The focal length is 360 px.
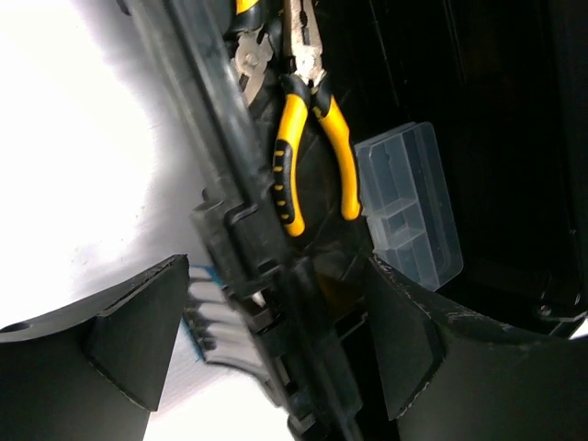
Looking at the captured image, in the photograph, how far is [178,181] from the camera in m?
0.207

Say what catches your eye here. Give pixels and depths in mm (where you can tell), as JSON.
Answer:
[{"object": "clear box", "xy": [408, 207]}, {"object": "toolbox", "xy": [248, 276], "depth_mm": 118}]

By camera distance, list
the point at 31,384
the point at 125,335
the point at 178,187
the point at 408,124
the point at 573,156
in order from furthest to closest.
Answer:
1. the point at 408,124
2. the point at 178,187
3. the point at 573,156
4. the point at 125,335
5. the point at 31,384

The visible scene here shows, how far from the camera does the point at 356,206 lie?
248mm

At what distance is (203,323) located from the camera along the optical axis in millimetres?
202

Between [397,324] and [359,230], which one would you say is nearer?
[397,324]

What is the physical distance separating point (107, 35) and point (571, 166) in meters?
0.224

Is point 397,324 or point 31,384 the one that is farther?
point 397,324

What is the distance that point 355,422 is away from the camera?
14.8 centimetres

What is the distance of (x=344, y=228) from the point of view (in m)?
0.257

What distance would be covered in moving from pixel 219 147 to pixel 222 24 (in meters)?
0.125

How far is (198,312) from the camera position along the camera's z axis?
199 mm

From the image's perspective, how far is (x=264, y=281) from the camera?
0.121m

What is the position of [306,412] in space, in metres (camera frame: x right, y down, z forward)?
(0.007, 0.072, 0.137)

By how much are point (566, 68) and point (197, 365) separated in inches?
9.14

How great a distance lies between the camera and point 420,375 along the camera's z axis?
0.084 m

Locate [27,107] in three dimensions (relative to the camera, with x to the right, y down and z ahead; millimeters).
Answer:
(-124, -56, 169)

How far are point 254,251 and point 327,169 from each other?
0.460 feet
